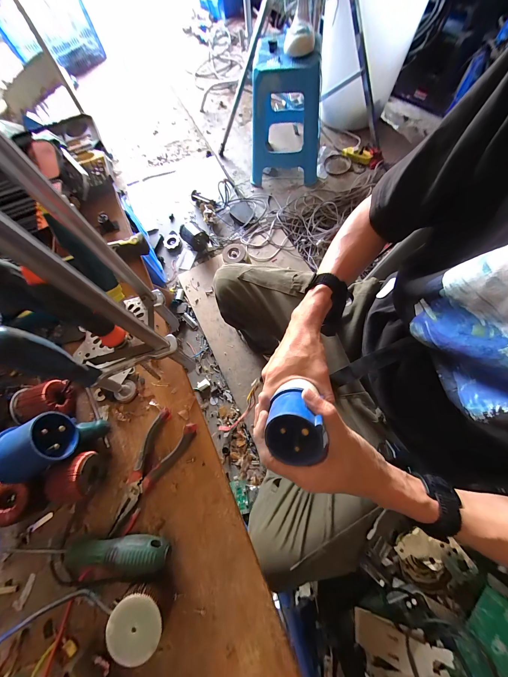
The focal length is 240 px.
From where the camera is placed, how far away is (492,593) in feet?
1.266

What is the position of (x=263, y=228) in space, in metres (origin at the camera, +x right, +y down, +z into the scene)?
(0.054, -0.595, 1.292)

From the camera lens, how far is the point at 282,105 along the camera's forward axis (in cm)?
161.5

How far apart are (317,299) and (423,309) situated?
142 millimetres

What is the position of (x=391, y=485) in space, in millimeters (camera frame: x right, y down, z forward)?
(138, 148, 240)

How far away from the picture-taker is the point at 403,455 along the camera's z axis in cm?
40.6

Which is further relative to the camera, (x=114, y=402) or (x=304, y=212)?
(x=304, y=212)

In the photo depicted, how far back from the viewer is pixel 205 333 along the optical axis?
3.753ft

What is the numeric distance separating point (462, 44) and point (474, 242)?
2.010m

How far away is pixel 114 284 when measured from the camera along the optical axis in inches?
10.72

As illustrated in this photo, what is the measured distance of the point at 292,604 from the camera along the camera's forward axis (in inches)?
19.55

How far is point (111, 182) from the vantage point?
1.569 ft

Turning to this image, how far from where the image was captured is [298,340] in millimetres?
315

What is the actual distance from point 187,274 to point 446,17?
1.908m

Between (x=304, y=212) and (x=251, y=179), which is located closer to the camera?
(x=304, y=212)

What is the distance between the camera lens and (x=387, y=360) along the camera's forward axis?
15.87 inches

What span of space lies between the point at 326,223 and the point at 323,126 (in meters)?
0.606

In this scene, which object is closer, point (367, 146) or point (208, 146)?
point (367, 146)

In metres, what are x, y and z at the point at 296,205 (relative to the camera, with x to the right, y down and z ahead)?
(0.234, -0.725, 1.302)

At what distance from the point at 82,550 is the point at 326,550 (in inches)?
14.34

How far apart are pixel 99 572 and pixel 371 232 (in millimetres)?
554

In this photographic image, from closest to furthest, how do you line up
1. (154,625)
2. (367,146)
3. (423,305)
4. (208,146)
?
1. (154,625)
2. (423,305)
3. (367,146)
4. (208,146)

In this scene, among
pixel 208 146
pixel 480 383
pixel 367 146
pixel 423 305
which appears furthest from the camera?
pixel 208 146
